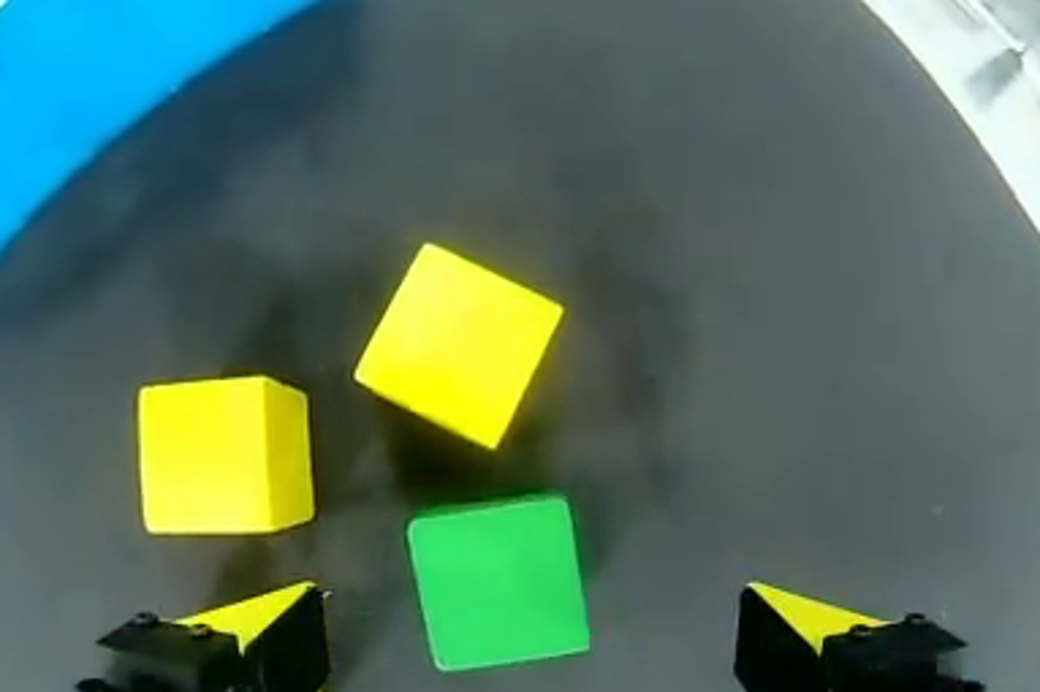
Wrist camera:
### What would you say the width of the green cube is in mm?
29

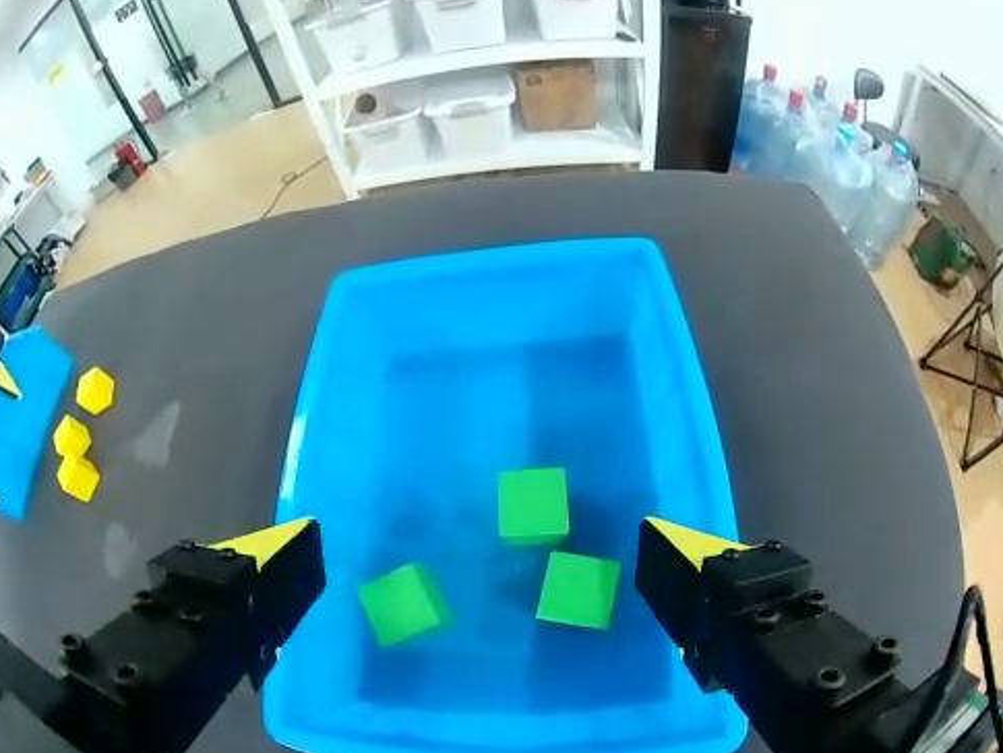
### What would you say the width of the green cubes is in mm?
31

